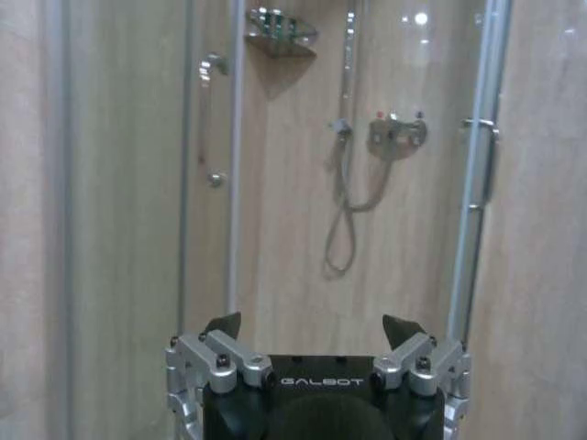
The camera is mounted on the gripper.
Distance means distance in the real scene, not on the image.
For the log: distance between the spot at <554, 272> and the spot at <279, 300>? 0.993 m or so.
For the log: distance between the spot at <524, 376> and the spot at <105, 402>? 1.275 m or so.
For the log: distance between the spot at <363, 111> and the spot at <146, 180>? 0.799 m or so.
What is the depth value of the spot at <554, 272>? That's 0.944 m.
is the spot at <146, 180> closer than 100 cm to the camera Yes.
